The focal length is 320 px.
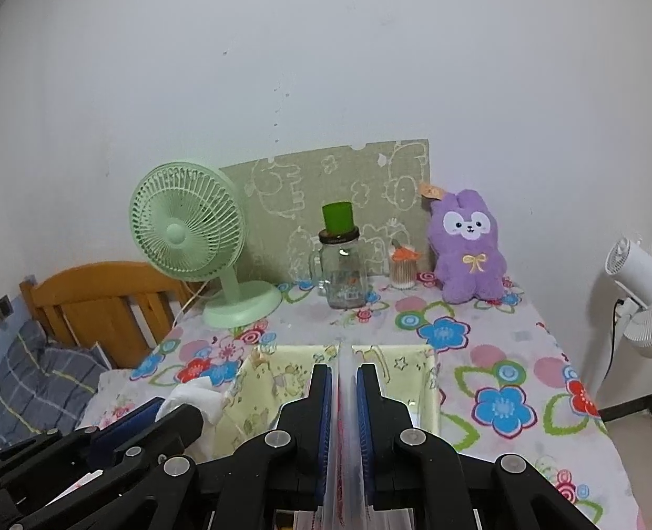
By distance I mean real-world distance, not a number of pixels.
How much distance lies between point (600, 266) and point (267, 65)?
2.963 feet

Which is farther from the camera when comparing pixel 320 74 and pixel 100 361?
pixel 100 361

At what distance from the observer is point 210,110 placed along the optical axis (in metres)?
0.614

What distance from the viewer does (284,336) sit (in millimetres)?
534

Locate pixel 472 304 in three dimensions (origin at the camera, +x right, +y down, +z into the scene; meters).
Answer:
(0.258, 0.066, 0.528)

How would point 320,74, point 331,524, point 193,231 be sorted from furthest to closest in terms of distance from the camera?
1. point 320,74
2. point 193,231
3. point 331,524

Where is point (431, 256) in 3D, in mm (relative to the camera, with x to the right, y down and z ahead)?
(226, -20, 673)

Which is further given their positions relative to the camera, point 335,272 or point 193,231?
point 335,272

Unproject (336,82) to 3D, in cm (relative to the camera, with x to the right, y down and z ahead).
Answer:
(1.6, -36.0, 56.4)

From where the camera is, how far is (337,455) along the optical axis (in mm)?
100

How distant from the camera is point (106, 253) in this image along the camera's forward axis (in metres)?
0.790

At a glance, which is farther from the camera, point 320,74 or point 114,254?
point 114,254

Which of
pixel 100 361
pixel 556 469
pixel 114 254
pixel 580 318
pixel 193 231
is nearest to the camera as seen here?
pixel 556 469

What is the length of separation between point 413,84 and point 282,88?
256 millimetres

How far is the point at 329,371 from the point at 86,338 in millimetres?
1198

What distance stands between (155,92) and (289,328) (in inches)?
24.40

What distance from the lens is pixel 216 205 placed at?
0.471 m

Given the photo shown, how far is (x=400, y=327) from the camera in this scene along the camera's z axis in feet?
1.651

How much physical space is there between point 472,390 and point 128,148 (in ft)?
2.862

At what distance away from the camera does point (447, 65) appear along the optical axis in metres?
0.515

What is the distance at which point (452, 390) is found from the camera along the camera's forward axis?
35.4cm

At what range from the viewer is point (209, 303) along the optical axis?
655mm

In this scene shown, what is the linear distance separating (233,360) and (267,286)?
22.1cm
